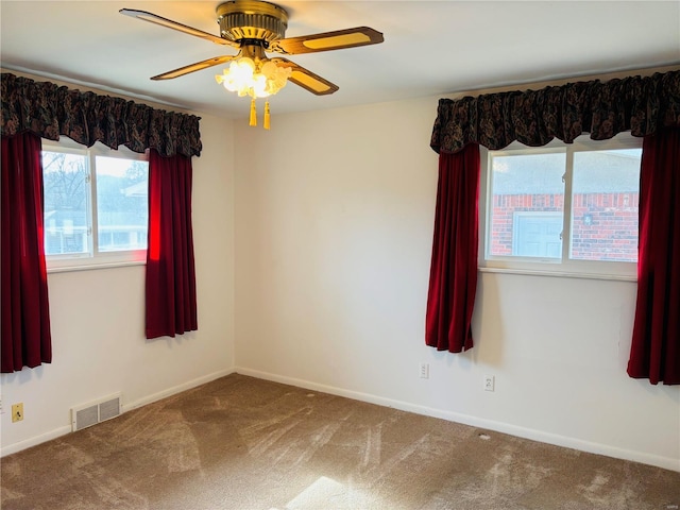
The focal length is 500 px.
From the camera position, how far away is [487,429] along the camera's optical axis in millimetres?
3447

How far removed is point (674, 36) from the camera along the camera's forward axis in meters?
2.31

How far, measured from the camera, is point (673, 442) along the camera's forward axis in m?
2.92

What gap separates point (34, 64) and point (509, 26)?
8.41 feet

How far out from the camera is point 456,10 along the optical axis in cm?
204

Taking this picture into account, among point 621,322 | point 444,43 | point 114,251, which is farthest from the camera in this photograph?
point 114,251

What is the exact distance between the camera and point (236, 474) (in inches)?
112

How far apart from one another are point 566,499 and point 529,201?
1.78m

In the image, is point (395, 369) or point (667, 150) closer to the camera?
point (667, 150)

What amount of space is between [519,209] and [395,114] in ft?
3.70

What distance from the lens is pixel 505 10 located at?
2.04 meters

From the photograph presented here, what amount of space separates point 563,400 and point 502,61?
2132 mm

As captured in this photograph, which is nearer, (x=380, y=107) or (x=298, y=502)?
(x=298, y=502)

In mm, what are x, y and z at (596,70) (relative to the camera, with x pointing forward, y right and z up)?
(2869, 1479, 1063)

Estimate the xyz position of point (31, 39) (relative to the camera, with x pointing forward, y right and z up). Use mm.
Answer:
(2426, -1505, 1049)

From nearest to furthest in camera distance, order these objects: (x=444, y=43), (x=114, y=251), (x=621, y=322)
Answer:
(x=444, y=43) → (x=621, y=322) → (x=114, y=251)

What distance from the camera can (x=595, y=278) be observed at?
10.1ft

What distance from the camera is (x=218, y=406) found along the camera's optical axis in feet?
12.5

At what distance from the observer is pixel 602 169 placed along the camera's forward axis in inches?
121

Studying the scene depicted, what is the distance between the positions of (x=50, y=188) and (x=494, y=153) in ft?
9.60

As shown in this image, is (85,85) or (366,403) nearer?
(85,85)

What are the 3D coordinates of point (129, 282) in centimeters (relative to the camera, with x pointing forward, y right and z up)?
(369, -156, -20)

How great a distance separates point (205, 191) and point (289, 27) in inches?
88.5
